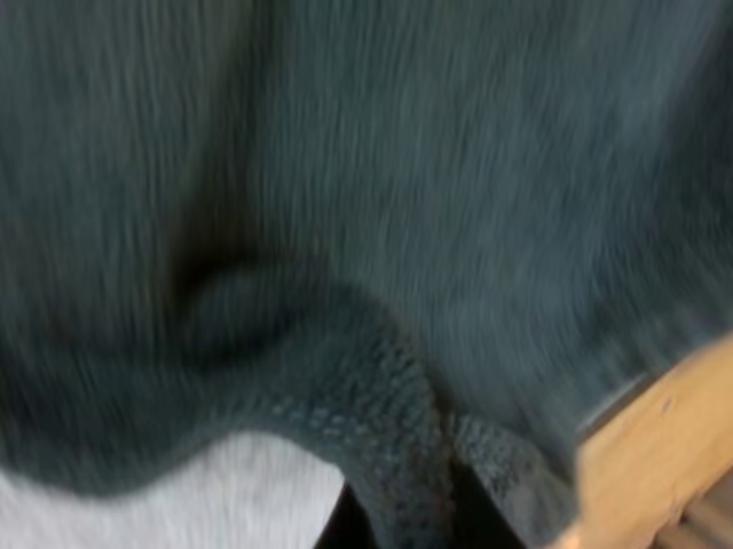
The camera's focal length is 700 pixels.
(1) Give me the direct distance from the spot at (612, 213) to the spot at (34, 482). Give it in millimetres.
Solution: 121 millimetres
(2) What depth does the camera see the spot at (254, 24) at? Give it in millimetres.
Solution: 90 millimetres
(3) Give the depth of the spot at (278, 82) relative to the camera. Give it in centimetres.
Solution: 9.4 centimetres
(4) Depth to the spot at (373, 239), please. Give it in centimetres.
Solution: 11.8 centimetres
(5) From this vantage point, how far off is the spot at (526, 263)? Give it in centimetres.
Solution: 14.6 centimetres
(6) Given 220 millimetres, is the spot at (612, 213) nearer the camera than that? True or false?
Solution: true
